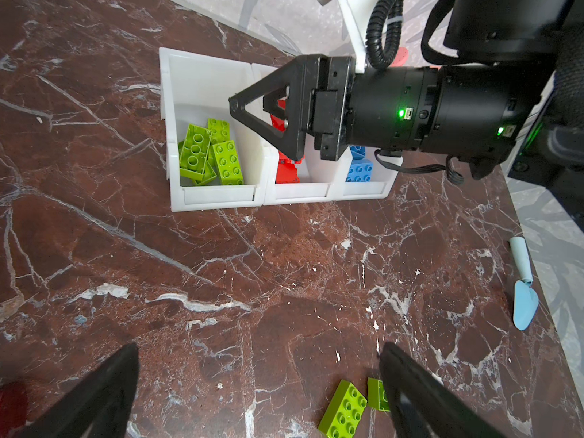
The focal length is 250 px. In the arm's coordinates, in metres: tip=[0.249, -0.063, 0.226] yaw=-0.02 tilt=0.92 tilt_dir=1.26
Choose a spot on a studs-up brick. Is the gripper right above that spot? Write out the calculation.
Studs-up brick: pixel (361, 166)
Going straight down, the gripper lands at: (189, 339)
Gap right in the image ≈ 0.237 m
Gap up in the image ≈ 0.234 m
Image right, in the arm's axes = (cos(yaw), sin(yaw)) = (cos(-0.02), sin(-0.02)) = (1.000, -0.020)
Image up, in the arm's axes = (-sin(yaw), cos(yaw)) = (0.020, 1.000)
Move = gap right × image right + gap up × image up = 0.237 × (1.000, -0.020) + 0.234 × (0.020, 1.000) = (0.242, 0.229) m
Target = tip + move = (0.249, -0.063) + (0.242, 0.229) = (0.491, 0.166) m
Distance to move = √(0.242² + 0.229²) = 0.333 m
Lined up (within 0.02 m)? 0.333 ≥ 0.02, so no
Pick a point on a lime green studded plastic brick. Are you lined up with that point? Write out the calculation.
Lime green studded plastic brick: pixel (341, 417)
Going straight down, the gripper lands at: (189, 339)
Gap right in the image ≈ 0.185 m
Gap up in the image ≈ -0.082 m
Image right, in the arm's axes = (cos(yaw), sin(yaw)) = (cos(-0.02), sin(-0.02)) = (1.000, -0.020)
Image up, in the arm's axes = (-sin(yaw), cos(yaw)) = (0.020, 1.000)
Move = gap right × image right + gap up × image up = 0.185 × (1.000, -0.020) + (-0.082) × (0.020, 1.000) = (0.183, -0.086) m
Target = tip + move = (0.249, -0.063) + (0.183, -0.086) = (0.432, -0.149) m
Distance to move = √(0.183² + (-0.086)²) = 0.202 m
Lined up (within 0.02 m)? 0.202 ≥ 0.02, so no
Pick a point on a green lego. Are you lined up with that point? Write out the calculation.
Green lego: pixel (375, 387)
Going straight down, the gripper lands at: (189, 339)
Gap right in the image ≈ 0.245 m
Gap up in the image ≈ -0.058 m
Image right, in the arm's axes = (cos(yaw), sin(yaw)) = (cos(-0.02), sin(-0.02)) = (1.000, -0.020)
Image up, in the arm's axes = (-sin(yaw), cos(yaw)) = (0.020, 1.000)
Move = gap right × image right + gap up × image up = 0.245 × (1.000, -0.020) + (-0.058) × (0.020, 1.000) = (0.244, -0.063) m
Target = tip + move = (0.249, -0.063) + (0.244, -0.063) = (0.493, -0.126) m
Distance to move = √(0.244² + (-0.063)²) = 0.252 m
Lined up (within 0.02 m)? 0.252 ≥ 0.02, so no
